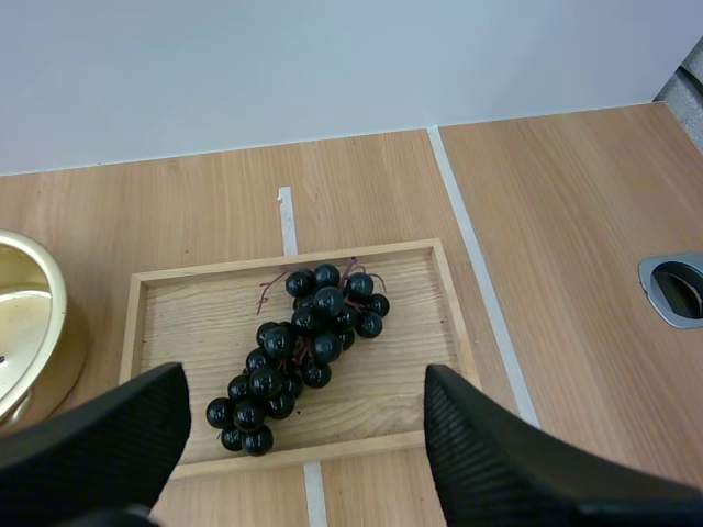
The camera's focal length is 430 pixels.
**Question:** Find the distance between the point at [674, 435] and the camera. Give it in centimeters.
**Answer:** 31.2 centimeters

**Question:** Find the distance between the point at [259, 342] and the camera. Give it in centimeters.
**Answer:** 30.1 centimeters

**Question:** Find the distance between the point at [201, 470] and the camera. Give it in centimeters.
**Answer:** 28.3 centimeters

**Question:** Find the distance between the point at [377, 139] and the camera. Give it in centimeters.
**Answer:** 45.1 centimeters

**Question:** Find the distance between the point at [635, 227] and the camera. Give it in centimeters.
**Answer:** 39.8 centimeters

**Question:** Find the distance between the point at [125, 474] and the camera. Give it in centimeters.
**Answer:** 8.6 centimeters

